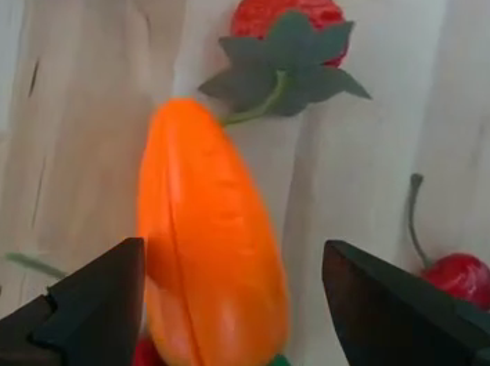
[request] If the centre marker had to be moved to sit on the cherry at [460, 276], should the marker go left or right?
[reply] right
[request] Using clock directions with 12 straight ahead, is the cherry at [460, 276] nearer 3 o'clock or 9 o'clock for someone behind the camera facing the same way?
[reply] 3 o'clock
